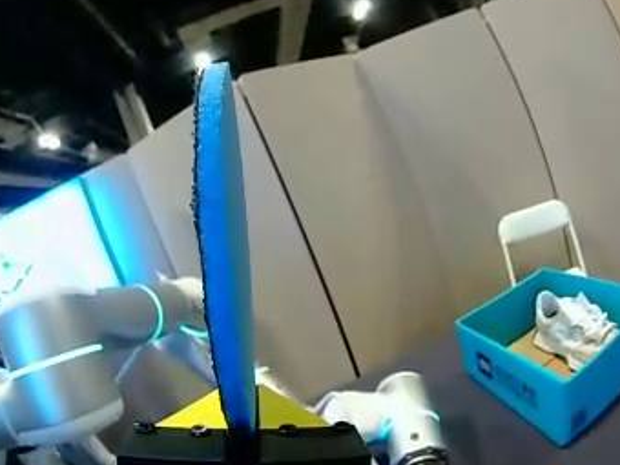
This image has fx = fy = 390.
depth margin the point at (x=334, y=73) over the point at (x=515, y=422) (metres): 1.29
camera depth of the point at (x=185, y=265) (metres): 1.97
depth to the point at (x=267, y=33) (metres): 4.69
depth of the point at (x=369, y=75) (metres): 1.96
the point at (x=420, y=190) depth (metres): 2.03
